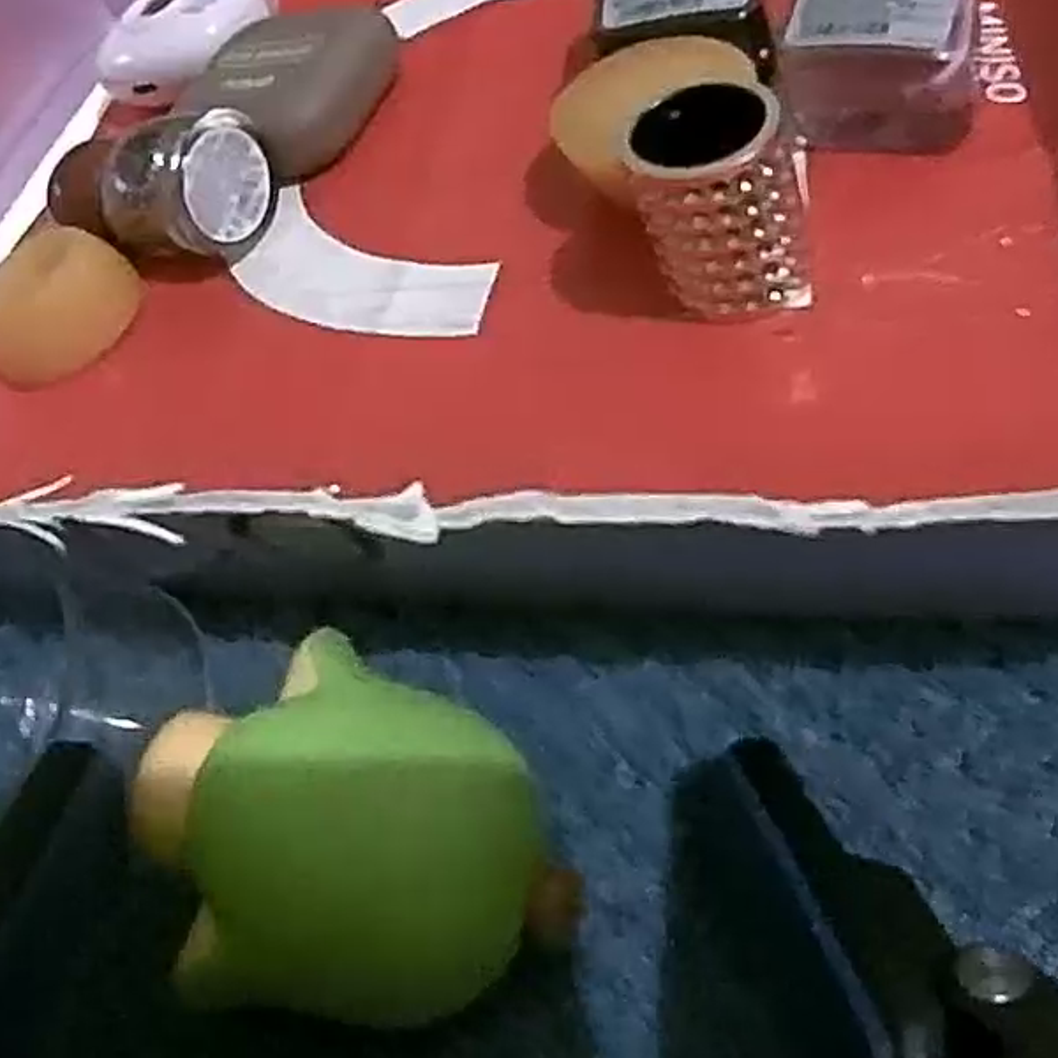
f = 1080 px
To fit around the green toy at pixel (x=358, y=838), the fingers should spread 37 mm.
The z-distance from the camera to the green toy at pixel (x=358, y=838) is 105 mm.
